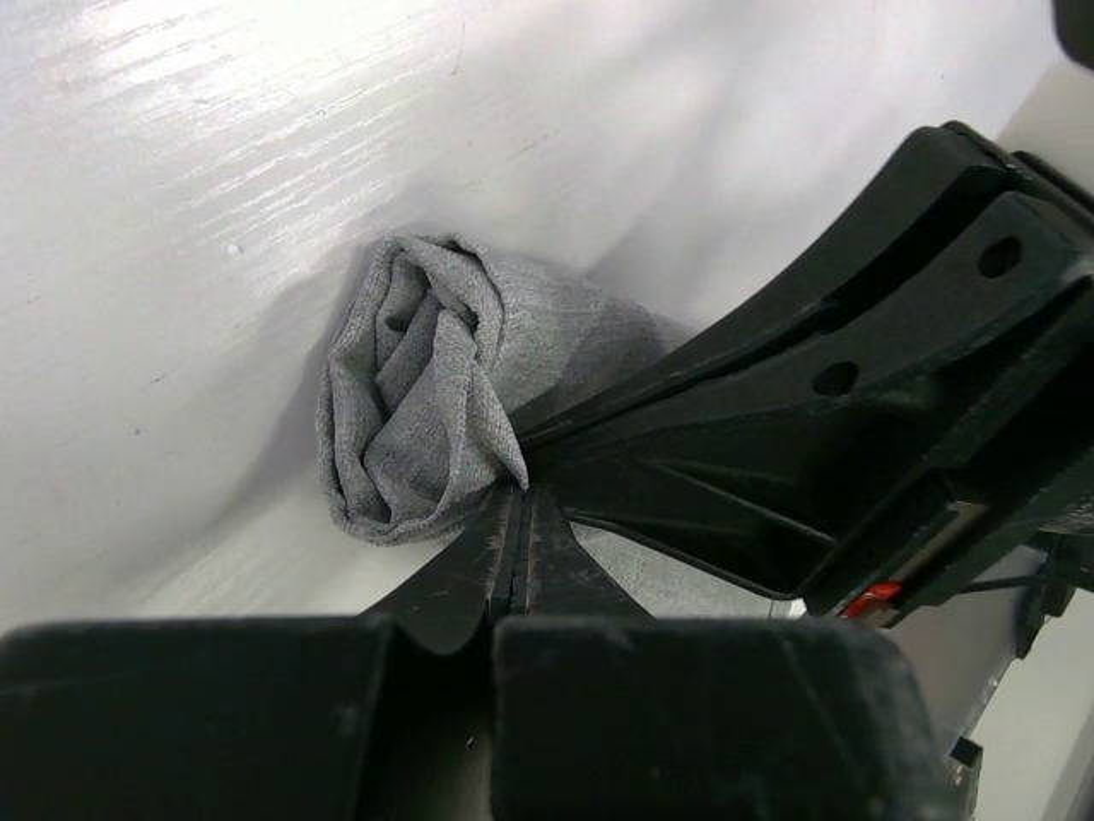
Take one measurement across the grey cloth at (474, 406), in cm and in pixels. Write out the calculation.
Physical size ≈ 7.4 cm
Edges: (407, 540), (545, 265)
Size in the image = √((545 - 407)² + (540 - 265)²) = 308 px
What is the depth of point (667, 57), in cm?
20.3
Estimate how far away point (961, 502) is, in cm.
13.2
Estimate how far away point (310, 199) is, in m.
0.14
